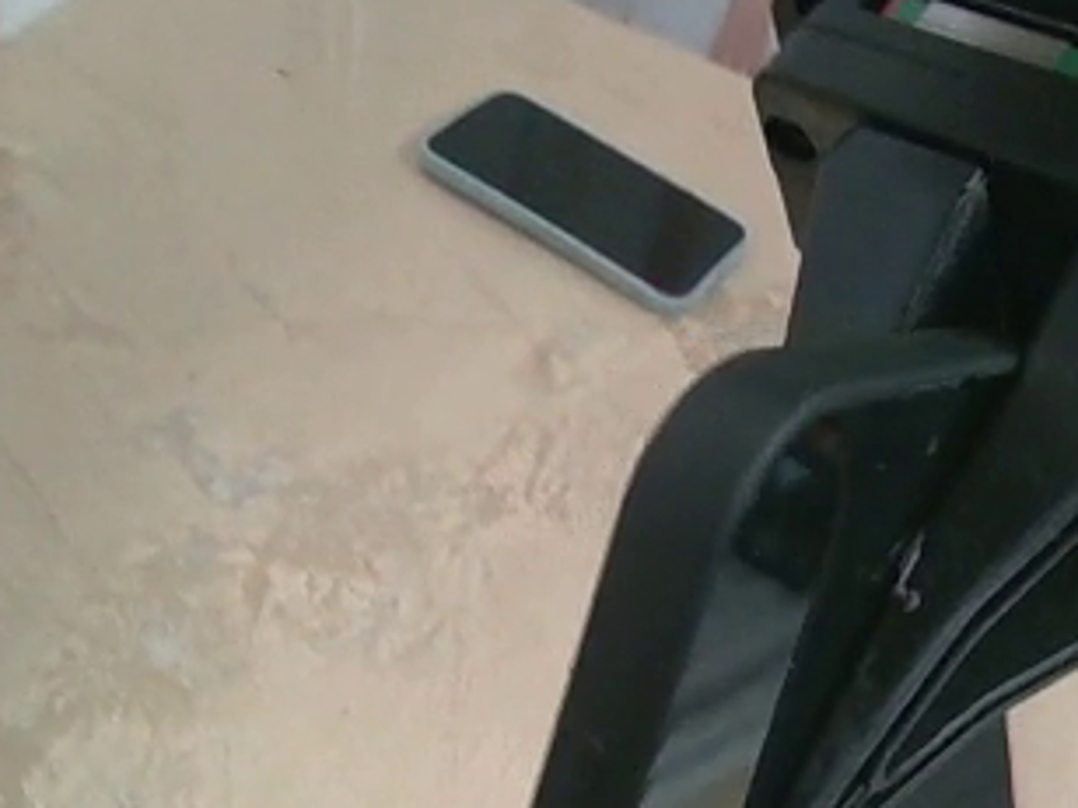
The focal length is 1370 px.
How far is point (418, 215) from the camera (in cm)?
62.1
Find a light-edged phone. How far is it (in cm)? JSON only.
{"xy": [579, 197], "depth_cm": 63.8}
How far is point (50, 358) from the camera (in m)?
0.523
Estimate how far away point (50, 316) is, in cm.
53.5
